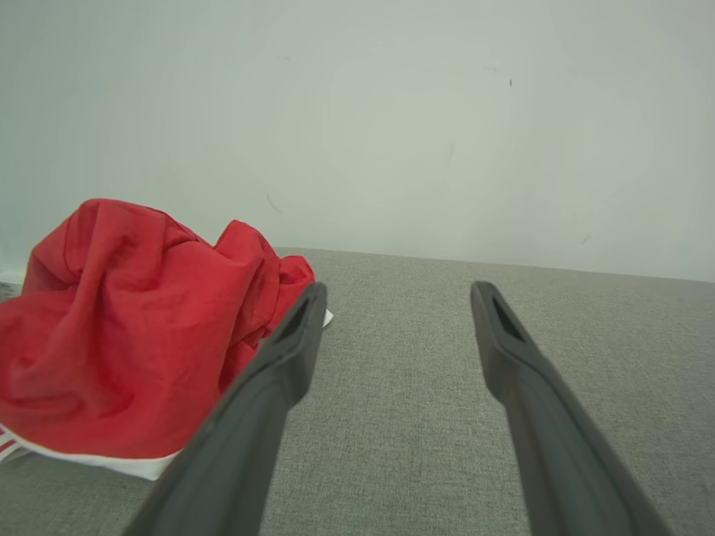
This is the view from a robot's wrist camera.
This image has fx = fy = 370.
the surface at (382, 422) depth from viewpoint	23.7 cm
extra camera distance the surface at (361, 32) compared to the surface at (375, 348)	23.5 cm
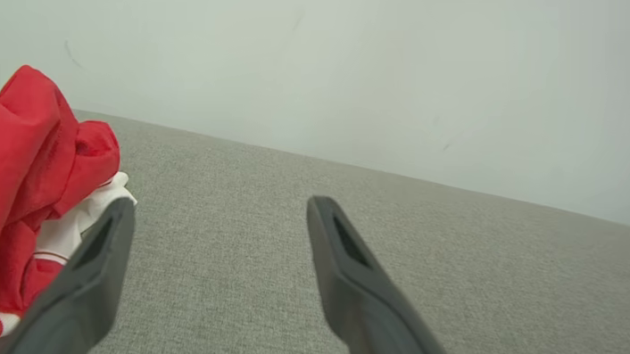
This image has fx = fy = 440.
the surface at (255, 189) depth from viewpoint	36.7 cm
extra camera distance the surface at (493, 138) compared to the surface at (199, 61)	11.0 cm
